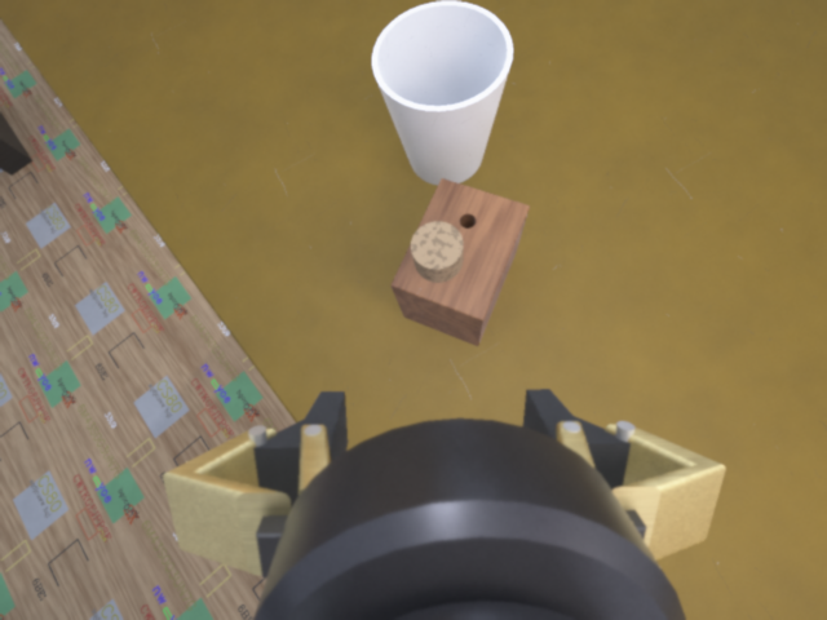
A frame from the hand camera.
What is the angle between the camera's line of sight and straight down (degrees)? 18
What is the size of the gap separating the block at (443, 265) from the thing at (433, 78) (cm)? 2.7
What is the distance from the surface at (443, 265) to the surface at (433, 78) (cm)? 16.4
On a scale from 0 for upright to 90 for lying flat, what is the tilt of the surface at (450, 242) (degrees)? 90
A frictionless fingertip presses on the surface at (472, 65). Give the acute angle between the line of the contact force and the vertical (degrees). 82
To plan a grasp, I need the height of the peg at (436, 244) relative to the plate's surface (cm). 1.9
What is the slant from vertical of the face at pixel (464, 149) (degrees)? 8
